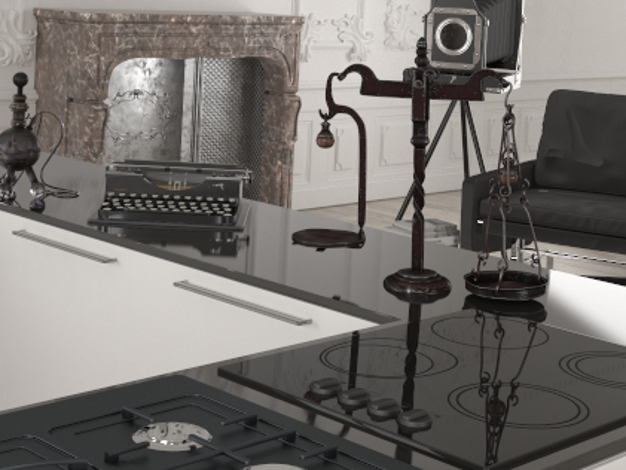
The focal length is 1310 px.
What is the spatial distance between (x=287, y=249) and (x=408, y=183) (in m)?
6.20

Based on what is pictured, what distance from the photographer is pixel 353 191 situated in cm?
867

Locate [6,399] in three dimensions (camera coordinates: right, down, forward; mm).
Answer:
(-743, 390, 3316)

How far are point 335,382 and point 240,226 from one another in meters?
1.17

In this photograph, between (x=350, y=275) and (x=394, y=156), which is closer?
(x=350, y=275)

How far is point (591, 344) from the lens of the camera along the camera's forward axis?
224 centimetres

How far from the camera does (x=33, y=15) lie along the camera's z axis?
6754 mm

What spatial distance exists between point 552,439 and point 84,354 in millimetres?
1529

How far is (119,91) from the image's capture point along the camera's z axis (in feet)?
24.2

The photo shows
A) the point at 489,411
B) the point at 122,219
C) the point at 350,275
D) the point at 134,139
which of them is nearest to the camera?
the point at 489,411

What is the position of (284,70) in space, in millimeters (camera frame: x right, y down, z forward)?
(-161, -925, 7441)

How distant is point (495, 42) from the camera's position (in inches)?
266

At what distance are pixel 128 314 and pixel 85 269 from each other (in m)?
0.18

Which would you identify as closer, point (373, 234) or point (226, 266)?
point (226, 266)

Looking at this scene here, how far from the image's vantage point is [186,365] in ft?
9.20

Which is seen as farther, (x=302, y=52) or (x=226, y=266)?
(x=302, y=52)

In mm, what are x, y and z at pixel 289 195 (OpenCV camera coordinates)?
(-137, -229, 7675)

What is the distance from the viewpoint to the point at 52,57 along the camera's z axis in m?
6.70

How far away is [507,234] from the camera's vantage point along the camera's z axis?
5984 mm

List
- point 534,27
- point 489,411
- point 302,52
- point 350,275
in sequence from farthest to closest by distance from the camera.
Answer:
1. point 534,27
2. point 302,52
3. point 350,275
4. point 489,411

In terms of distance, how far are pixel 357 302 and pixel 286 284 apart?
0.17m

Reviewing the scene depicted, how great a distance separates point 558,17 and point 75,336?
24.9 ft

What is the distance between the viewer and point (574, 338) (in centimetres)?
227
